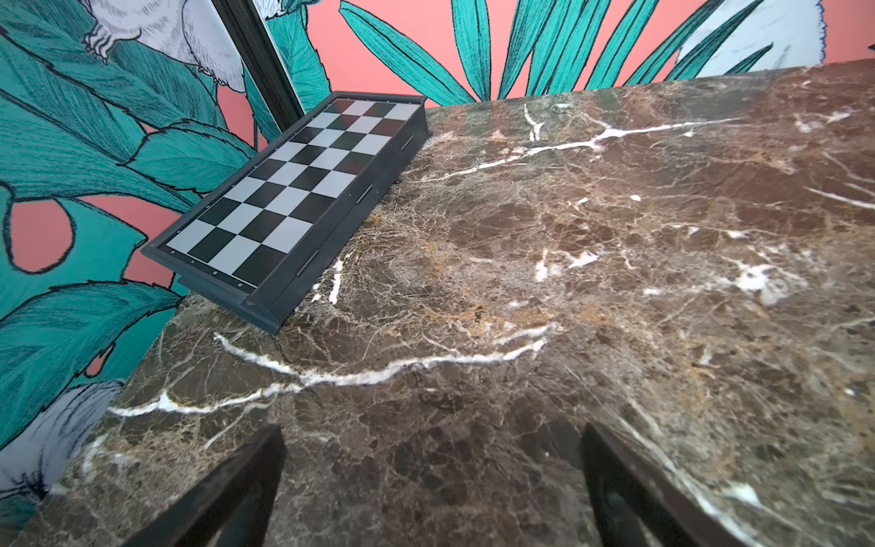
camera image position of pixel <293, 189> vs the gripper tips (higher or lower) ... higher
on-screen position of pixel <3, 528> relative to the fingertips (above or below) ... below
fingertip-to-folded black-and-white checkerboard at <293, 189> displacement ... 109 millimetres to the left / 28 millimetres up / 183 millimetres forward
